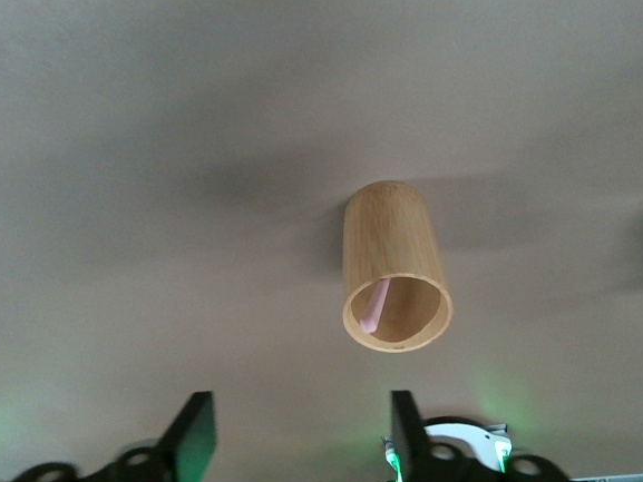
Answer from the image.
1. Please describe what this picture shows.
The picture shows a light brown, wood-like cylindrical cup with a pink stick inside it against a plain greyish surface, with dark gripper parts at the lower edge.
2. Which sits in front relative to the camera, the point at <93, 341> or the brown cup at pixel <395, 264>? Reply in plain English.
Going with the brown cup at pixel <395, 264>.
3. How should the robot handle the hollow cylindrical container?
It should grip the outer sides gently and avoid tipping the container, so that its contents do not fall out.
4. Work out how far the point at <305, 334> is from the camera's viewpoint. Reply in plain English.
Somewhere near 51.9 cm.
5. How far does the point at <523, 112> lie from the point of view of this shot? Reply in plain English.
34.4 cm or so.
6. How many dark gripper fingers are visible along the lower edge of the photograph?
Two dark gripper fingers are visible.
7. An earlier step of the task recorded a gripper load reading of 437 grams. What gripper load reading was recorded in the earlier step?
437 grams
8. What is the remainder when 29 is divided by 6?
The remainder is 5.
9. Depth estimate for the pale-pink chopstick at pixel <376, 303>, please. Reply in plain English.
35.7 cm.
